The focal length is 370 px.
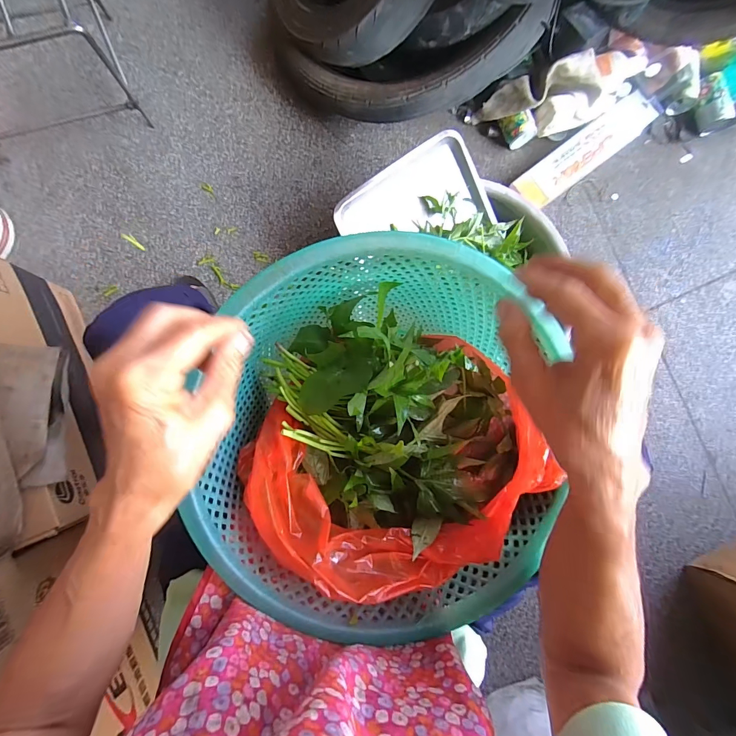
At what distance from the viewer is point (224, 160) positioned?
0.749 m

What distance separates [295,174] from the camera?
772 mm

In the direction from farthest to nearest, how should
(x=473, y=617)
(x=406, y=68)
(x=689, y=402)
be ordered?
(x=689, y=402) > (x=406, y=68) > (x=473, y=617)

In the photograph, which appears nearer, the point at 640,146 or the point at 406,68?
the point at 406,68

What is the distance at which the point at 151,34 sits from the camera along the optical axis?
2.440ft

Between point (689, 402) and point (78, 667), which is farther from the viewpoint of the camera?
point (689, 402)

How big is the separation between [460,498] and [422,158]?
56.9cm

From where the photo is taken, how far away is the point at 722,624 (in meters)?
0.782

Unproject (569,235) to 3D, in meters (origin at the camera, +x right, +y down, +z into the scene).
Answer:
(0.458, -0.301, 0.833)

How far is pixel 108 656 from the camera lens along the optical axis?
256 mm

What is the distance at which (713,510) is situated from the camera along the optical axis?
0.847 metres

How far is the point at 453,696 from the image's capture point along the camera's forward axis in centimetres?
25.1

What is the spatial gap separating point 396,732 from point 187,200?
2.794ft

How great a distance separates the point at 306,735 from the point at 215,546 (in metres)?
0.177

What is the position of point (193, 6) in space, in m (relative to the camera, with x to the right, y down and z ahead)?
(-0.360, -0.745, 0.757)

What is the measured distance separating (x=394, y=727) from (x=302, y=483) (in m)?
0.183

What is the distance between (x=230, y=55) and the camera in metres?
0.763

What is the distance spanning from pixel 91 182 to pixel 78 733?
844mm

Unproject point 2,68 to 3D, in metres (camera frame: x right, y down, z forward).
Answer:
(-0.703, -0.576, 0.707)

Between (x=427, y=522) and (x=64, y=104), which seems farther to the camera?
(x=64, y=104)

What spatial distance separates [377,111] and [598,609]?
31.13 inches

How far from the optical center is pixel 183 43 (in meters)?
0.752

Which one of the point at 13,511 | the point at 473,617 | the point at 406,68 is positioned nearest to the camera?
the point at 473,617
